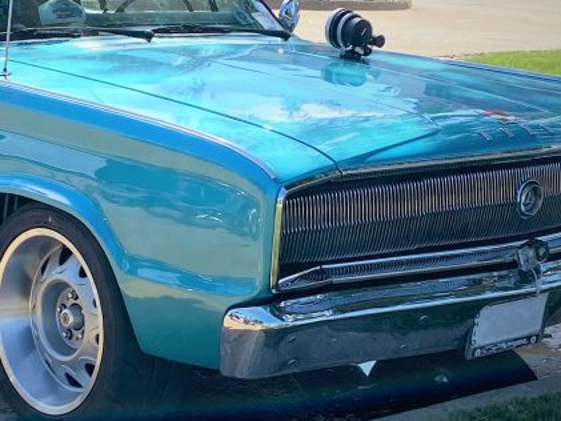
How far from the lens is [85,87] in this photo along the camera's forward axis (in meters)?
4.11

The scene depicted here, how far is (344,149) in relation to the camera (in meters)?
3.66

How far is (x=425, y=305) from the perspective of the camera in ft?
12.4

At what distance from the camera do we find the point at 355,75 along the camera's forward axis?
476 cm

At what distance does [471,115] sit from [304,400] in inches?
47.3

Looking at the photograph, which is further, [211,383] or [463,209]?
[211,383]

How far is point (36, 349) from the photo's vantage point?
4.21m

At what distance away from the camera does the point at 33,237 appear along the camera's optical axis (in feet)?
13.3

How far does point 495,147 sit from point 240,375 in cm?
109

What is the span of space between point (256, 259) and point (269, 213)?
13cm

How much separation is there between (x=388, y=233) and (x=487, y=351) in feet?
1.66

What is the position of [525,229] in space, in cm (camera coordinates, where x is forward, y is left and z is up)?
(419, -76, -6)

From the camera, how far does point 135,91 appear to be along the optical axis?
4.07 metres

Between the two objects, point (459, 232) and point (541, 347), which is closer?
point (459, 232)

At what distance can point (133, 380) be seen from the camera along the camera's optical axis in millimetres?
3848

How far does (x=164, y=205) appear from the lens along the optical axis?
3.61 metres

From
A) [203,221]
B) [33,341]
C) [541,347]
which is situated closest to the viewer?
[203,221]

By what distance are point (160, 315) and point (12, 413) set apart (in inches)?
39.2

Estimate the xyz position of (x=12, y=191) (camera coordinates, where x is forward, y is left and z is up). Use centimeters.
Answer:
(401, 84, 6)

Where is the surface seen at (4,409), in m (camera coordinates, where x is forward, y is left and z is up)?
(4.41, 0.94, -0.68)

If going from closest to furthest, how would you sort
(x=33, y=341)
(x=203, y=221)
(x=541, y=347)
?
(x=203, y=221) → (x=33, y=341) → (x=541, y=347)

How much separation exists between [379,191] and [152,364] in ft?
2.77
